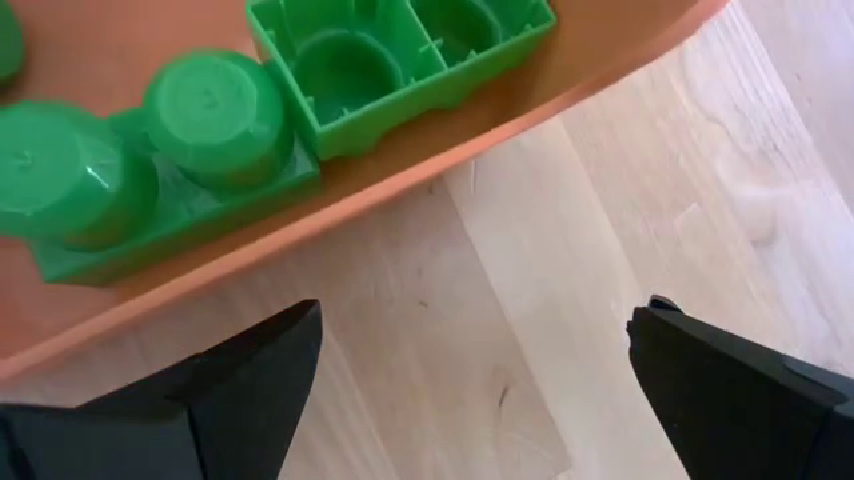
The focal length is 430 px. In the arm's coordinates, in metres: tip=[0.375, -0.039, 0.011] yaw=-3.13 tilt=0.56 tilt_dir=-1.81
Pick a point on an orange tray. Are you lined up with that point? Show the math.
Orange tray: at (102, 42)
Going straight down, the gripper lands at: (455, 315)
Gap right in the image ~ -0.100 m
Gap up in the image ~ 0.074 m
Image right, in the arm's axes = (cos(yaw), sin(yaw)) = (cos(-3.13), sin(-3.13)) = (-1.000, -0.012)
Image up, in the arm's axes = (-sin(yaw), cos(yaw)) = (0.012, -1.000)
Move = gap right * image right + gap up * image up = -0.100 * (-1.000, -0.012) + 0.074 * (0.012, -1.000) = (0.101, -0.073) m
New position = tip + move = (0.375, -0.039) + (0.101, -0.073) = (0.476, -0.112) m
Distance to move = sqrt(0.101**2 + (-0.073)**2) = 0.125 m
Lined up (within 0.02 m)? 0.125 >= 0.02, so no
